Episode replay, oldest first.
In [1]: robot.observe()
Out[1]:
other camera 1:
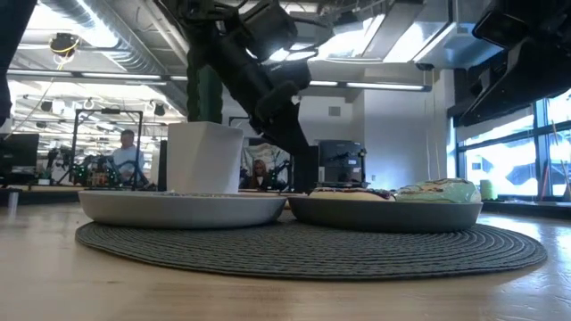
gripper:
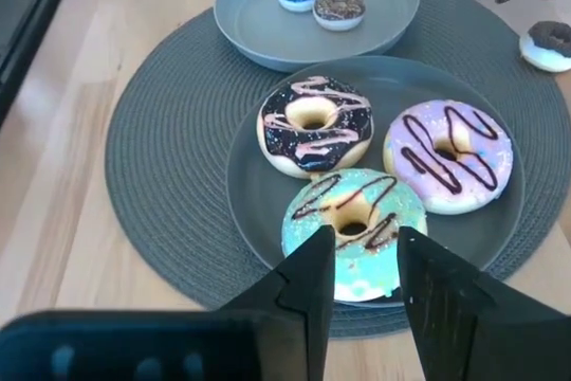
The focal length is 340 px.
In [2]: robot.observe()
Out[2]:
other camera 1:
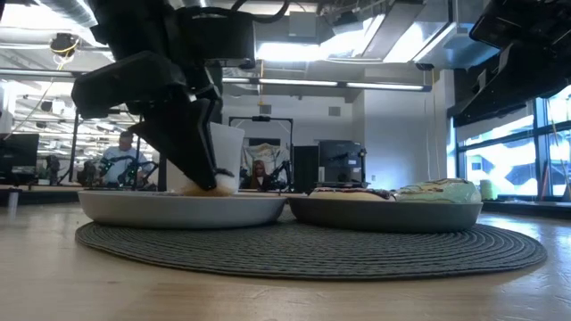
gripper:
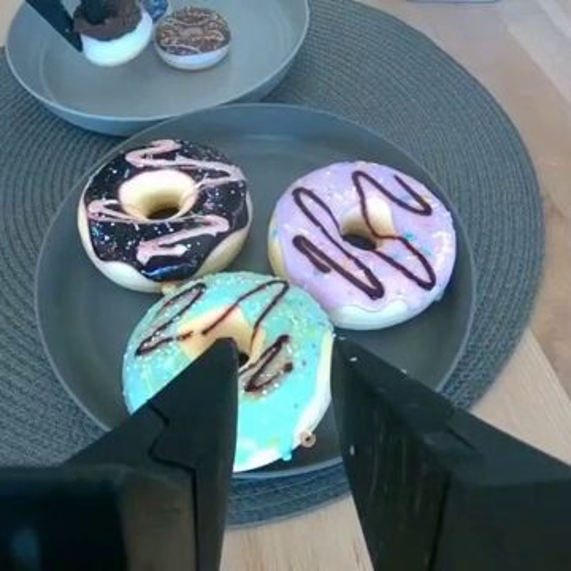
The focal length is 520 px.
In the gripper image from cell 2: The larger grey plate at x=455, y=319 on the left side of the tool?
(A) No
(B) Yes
(A)

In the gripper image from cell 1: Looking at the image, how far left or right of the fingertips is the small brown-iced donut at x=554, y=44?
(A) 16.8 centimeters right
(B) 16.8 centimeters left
(A)

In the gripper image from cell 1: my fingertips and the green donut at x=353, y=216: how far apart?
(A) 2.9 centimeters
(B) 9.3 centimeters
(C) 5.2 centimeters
(B)

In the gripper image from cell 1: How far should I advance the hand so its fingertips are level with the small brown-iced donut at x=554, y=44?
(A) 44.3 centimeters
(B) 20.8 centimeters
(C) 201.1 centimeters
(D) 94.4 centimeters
(B)

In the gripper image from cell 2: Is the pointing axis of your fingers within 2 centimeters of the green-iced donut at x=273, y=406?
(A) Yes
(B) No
(B)

